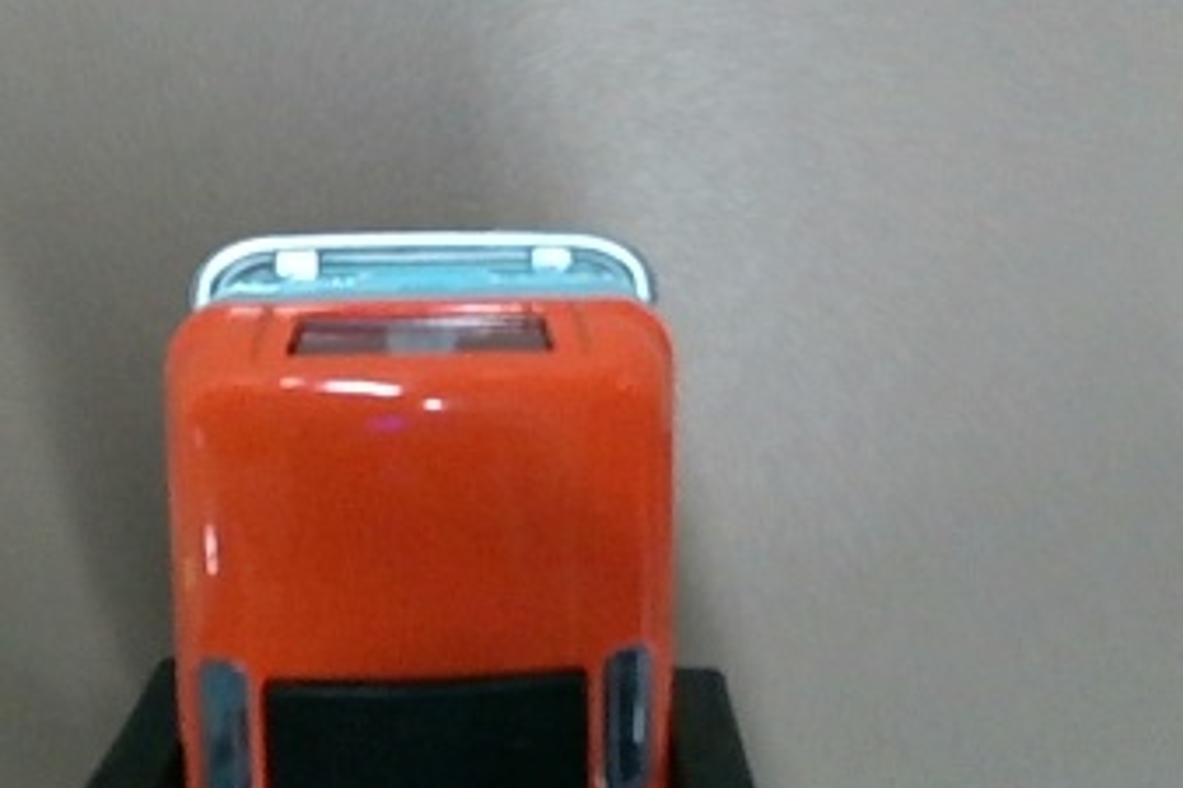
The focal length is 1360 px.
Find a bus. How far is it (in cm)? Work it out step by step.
Location: (418, 422)
Endpoints: (180, 660), (670, 660)
Size in pixels = 670 - 180 = 490 px
Actual size ≈ 4.4 cm
Distance = focal length × actual size / size in pixels = 1360 × 4.4 / 490 = 12.2 cm
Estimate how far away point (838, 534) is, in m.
0.209
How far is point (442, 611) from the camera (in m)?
0.118
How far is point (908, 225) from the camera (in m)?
0.206
